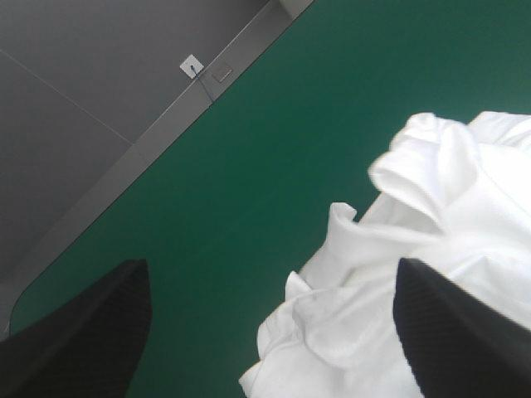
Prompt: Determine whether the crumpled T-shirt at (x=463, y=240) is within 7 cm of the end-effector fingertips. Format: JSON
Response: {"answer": false}

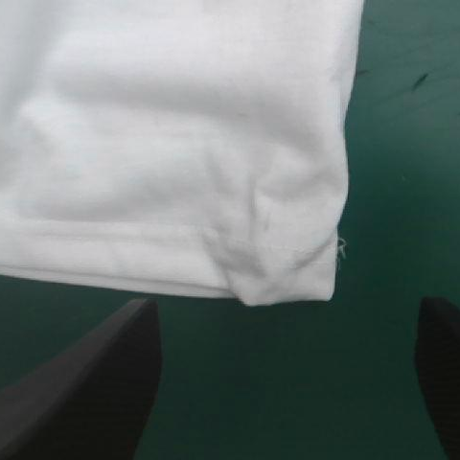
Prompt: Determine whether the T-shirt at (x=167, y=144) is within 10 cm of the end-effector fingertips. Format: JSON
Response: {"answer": true}

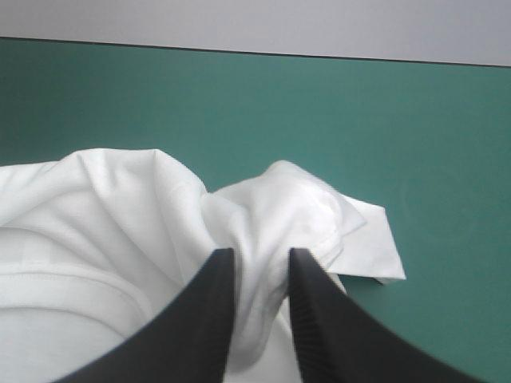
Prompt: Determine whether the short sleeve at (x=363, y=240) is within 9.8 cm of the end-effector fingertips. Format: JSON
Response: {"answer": false}

